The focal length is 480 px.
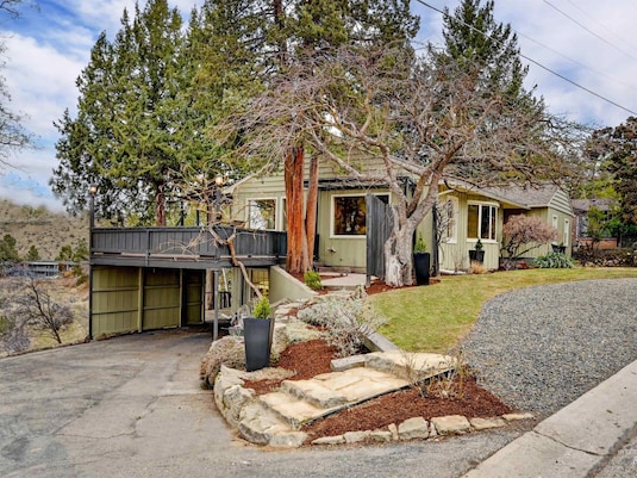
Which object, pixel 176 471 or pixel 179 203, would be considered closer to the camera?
pixel 176 471

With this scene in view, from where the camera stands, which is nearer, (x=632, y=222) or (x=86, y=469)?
(x=86, y=469)

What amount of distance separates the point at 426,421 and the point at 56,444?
3.63 meters

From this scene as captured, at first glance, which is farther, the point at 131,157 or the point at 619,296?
the point at 131,157

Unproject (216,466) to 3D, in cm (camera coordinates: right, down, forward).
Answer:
(-83, 185, 382)

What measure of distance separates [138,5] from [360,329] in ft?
51.9

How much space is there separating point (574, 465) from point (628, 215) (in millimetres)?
24766

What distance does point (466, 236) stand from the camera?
16.4m

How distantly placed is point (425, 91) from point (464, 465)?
856 cm

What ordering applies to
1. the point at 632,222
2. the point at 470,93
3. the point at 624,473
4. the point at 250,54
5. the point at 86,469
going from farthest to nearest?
the point at 632,222 → the point at 250,54 → the point at 470,93 → the point at 86,469 → the point at 624,473

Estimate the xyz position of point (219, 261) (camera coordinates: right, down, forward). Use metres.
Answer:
(-2.45, 0.56, 11.65)

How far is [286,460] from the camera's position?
380 centimetres

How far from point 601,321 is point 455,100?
5361 millimetres

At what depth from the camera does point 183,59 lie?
16911 mm

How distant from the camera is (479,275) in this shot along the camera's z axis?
1197cm

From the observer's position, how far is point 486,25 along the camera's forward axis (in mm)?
24410

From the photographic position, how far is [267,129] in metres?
10.5

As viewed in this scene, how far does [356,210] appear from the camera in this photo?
15648mm

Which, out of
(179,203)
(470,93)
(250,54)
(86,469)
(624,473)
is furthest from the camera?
(179,203)

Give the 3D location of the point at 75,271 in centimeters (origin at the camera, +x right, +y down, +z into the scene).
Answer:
(-1290, 171, 2460)

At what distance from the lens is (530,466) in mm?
3348

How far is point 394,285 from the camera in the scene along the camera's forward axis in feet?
34.7

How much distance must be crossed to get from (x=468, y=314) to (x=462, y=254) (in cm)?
883
